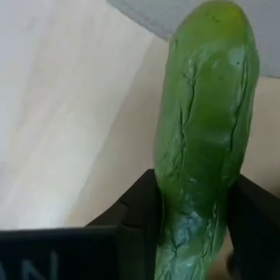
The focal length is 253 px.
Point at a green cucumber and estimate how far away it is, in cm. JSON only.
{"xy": [203, 133], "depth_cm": 7.8}
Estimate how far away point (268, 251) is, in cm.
6.9
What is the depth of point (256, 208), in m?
0.075
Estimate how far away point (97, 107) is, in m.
0.140
